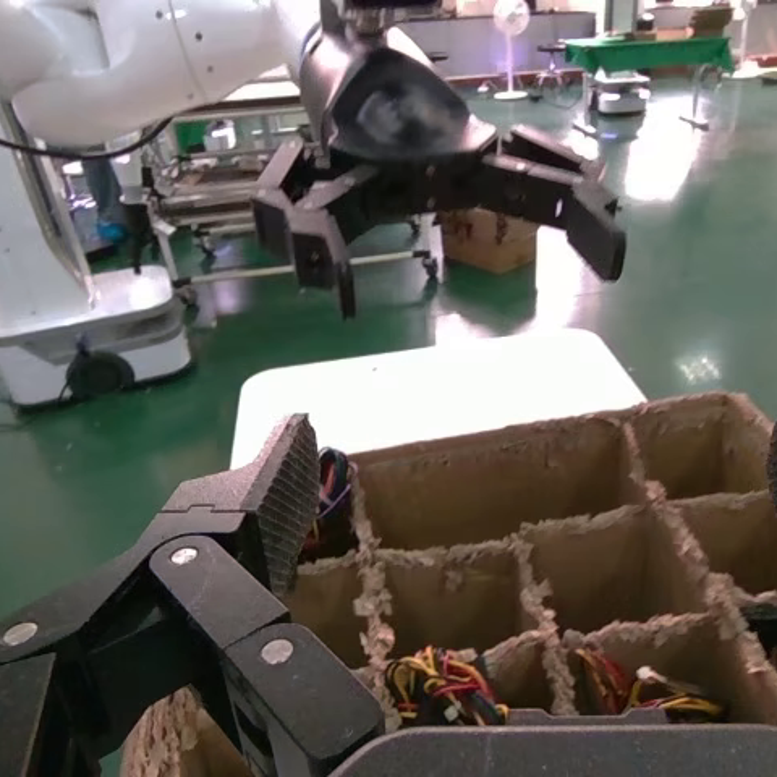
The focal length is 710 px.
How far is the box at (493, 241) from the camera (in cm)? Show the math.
Actual span: about 47.7 cm
Endpoints: (440, 227), (534, 253)
Span in pixels = sqrt((534 - 440)^2 + (253 - 227)^2) = 98 px
Depth = focal length * actual span / span in pixels = 710 * 47.7 / 98 = 345.6 cm
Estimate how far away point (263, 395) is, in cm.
106.6
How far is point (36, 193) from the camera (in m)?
2.182
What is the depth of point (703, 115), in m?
5.857
